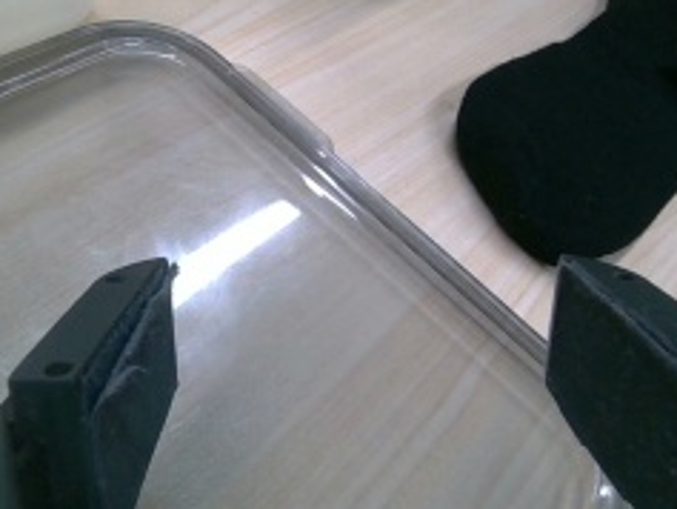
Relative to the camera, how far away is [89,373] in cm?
6.6

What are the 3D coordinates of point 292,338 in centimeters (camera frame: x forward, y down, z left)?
(15.8, 2.2, 1.2)

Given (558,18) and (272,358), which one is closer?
(272,358)

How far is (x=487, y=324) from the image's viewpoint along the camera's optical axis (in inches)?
7.18

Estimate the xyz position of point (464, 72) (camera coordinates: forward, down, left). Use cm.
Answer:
(24.8, -7.1, -4.9)

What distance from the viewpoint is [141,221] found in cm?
16.1

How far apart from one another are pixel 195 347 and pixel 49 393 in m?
0.085

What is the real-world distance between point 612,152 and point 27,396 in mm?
232

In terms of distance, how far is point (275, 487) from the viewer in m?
0.137

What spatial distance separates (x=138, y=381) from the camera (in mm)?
81

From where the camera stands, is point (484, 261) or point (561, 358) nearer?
point (561, 358)

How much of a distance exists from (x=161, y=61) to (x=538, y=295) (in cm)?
14.0

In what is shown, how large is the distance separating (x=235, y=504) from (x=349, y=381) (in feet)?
0.137

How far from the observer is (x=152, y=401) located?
0.286 ft

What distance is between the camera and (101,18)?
198mm

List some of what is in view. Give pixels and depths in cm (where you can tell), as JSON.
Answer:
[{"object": "clear tray", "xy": [384, 218]}, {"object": "black sock", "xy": [612, 132], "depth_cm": 25.1}]

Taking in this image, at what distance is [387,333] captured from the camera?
169 millimetres

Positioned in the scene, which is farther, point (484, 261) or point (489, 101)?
point (489, 101)
